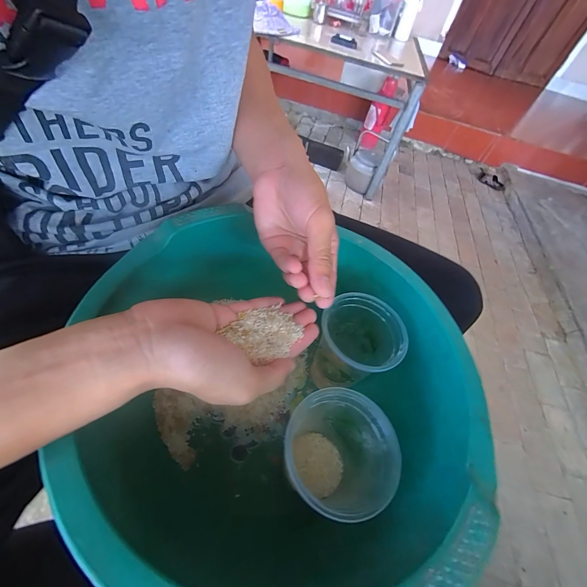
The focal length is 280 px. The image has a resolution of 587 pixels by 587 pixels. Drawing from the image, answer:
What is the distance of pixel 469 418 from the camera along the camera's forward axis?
0.768 feet

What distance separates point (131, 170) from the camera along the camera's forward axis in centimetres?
28.6

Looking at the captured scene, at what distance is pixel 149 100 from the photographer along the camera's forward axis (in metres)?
0.221

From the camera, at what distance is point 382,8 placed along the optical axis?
137.4cm

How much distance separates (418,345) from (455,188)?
188.4 cm

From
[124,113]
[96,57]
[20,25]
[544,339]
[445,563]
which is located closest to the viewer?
[20,25]

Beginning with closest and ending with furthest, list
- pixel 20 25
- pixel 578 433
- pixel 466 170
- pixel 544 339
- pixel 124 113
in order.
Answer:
pixel 20 25 < pixel 124 113 < pixel 578 433 < pixel 544 339 < pixel 466 170

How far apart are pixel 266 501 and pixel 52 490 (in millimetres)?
200

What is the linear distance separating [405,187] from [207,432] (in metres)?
1.765

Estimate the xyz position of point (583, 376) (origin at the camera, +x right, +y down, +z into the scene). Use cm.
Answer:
(104.9, 29.9, 102.6)

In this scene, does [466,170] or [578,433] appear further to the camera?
[466,170]

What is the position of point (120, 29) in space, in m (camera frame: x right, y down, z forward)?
(-0.110, -0.169, 0.181)

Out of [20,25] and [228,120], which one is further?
[228,120]

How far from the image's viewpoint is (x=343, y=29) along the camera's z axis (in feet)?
4.584

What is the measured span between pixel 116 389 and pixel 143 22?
22.9 cm

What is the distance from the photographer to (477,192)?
72.13 inches

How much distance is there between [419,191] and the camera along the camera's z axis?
1.703 meters

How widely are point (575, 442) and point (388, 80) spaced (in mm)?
1883

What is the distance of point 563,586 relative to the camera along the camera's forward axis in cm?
66.4

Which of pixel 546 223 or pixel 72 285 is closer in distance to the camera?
pixel 72 285

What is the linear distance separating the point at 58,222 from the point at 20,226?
1.51 inches

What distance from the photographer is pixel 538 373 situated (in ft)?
3.415

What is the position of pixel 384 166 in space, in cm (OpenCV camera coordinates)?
(45.3, -63.5, 141.3)
